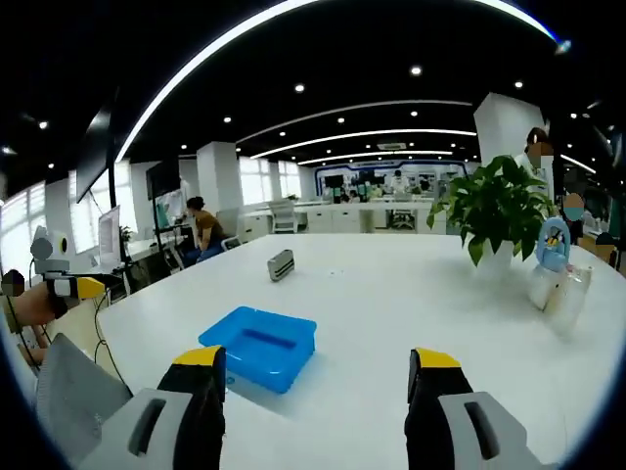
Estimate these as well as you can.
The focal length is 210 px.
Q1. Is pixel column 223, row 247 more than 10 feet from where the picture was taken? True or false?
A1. false

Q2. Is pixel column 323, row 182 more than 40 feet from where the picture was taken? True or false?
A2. false

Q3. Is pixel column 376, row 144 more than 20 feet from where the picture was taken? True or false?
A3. false

